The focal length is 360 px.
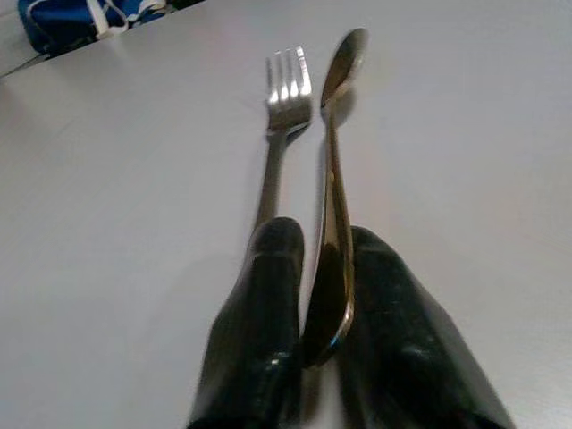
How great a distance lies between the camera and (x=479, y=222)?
4.15 inches

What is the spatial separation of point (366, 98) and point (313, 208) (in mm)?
74

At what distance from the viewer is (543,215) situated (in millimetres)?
103

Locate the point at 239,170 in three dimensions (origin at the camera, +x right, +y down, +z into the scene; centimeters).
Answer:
(-2.1, -1.9, 16.4)

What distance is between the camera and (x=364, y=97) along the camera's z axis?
175 mm

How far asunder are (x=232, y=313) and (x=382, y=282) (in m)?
0.030

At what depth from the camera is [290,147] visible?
0.167 m

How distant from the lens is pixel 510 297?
8.9cm

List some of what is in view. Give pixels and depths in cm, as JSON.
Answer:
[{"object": "fork", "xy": [283, 125], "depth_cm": 17.6}]

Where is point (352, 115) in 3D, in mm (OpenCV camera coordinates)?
(30, -44, 166)

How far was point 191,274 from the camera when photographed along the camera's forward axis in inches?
4.95

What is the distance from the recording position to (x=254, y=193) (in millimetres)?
148

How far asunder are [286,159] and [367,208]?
53 mm

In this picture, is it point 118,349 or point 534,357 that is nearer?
point 534,357

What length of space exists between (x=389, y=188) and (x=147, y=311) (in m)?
0.091

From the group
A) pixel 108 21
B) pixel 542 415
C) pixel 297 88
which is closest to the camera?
pixel 542 415

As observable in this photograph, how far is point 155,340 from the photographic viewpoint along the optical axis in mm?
110

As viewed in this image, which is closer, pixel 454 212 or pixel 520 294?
pixel 520 294
